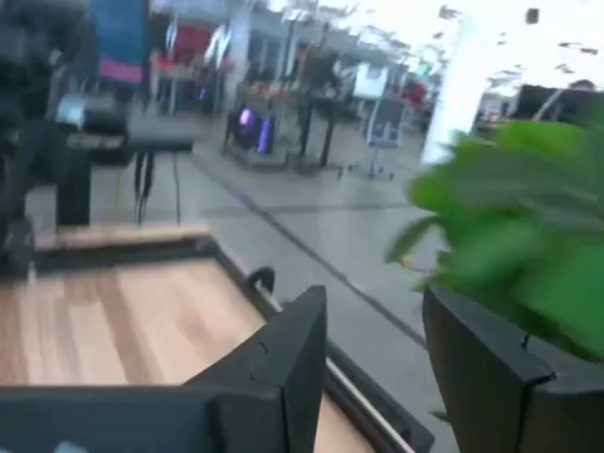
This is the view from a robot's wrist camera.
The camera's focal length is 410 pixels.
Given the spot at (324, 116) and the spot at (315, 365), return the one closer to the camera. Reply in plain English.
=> The spot at (315, 365), by the look of it.
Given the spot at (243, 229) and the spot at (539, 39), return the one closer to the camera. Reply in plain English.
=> The spot at (243, 229), by the look of it.
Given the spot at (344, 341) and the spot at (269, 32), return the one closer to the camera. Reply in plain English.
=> The spot at (344, 341), by the look of it.
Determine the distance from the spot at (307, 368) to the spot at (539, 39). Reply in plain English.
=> I'd say 16.0 feet.
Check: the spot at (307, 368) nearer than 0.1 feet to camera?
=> No.
